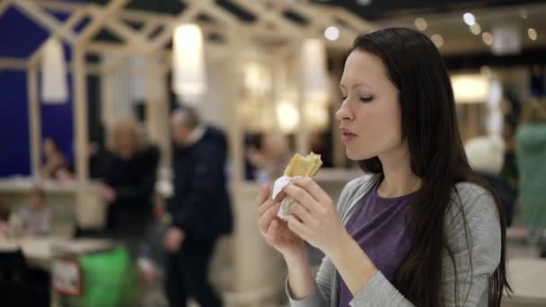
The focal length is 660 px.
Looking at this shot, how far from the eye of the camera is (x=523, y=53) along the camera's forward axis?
3.95 metres

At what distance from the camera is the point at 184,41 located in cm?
520

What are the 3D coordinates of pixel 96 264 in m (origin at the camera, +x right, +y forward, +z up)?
(-1.22, 4.54, -0.77)

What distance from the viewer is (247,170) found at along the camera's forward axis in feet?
25.0

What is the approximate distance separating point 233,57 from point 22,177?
338cm

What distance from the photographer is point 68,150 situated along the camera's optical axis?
9258mm

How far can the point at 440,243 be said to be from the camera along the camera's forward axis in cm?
122

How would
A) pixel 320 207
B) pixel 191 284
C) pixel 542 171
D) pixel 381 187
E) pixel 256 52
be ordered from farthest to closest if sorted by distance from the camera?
1. pixel 256 52
2. pixel 191 284
3. pixel 542 171
4. pixel 381 187
5. pixel 320 207

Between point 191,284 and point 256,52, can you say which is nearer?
point 191,284

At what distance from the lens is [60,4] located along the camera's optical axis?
688cm

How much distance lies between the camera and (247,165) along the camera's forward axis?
766 cm

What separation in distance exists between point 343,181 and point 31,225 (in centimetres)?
257

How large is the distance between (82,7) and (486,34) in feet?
13.5

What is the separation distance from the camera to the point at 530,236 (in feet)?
9.07

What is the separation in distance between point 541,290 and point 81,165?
4590 millimetres

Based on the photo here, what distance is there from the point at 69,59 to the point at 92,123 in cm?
258

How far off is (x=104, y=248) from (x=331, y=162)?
4.33 metres

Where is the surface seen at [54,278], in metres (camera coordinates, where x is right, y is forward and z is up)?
(-1.47, 4.41, -0.84)

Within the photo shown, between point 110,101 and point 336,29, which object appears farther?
point 110,101

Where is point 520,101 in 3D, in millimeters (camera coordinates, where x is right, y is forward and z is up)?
(1589, 4223, 332)

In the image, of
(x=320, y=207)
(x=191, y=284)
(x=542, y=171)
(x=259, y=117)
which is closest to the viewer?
(x=320, y=207)

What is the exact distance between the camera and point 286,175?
1383mm

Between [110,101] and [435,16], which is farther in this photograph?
[110,101]
